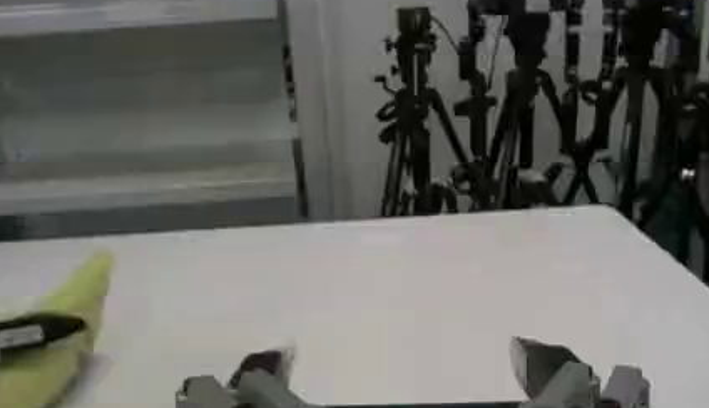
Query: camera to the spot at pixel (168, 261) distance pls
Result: 66.8 cm.
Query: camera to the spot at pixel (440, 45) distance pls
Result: 164.9 cm.
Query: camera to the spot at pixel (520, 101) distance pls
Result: 127.7 cm.
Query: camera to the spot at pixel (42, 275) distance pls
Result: 66.3 cm.
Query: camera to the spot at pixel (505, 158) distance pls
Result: 128.7 cm.
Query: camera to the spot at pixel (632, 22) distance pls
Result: 123.7 cm.
